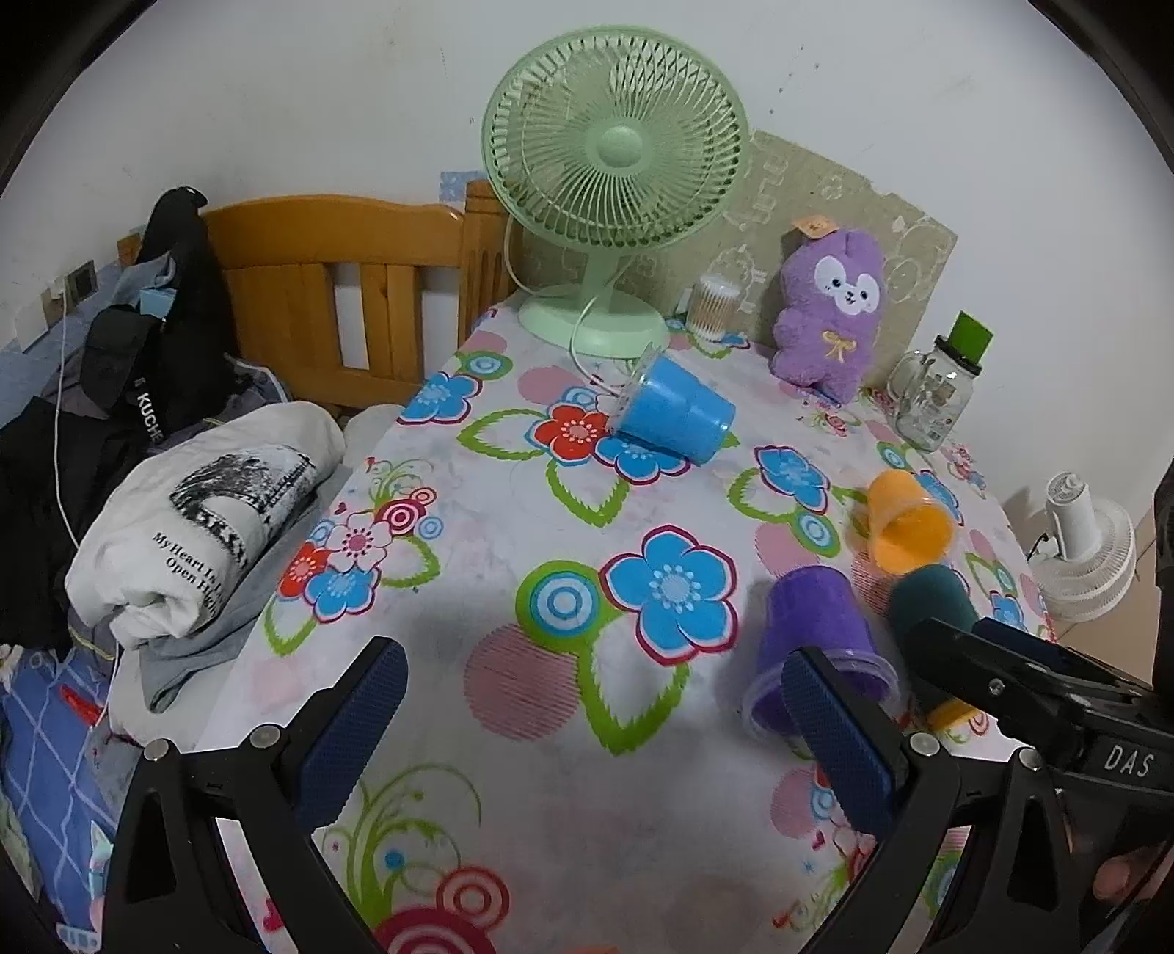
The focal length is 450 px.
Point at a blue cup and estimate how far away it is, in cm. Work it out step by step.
Pixel: (666, 409)
Edges: (626, 386), (726, 435)
Apparent span = √((726 − 626)² + (435 − 386)²) = 111 px
True span ≈ 8.1 cm
Distance = focal length × true span ÷ apparent span = 450 × 8.1 ÷ 111 = 32.8 cm
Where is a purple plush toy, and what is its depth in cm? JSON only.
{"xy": [825, 329], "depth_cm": 44.2}
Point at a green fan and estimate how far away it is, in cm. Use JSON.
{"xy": [613, 137], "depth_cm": 25.1}
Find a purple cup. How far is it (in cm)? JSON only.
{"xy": [813, 607], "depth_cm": 19.8}
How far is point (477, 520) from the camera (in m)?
0.271
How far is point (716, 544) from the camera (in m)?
0.293
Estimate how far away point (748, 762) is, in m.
0.194
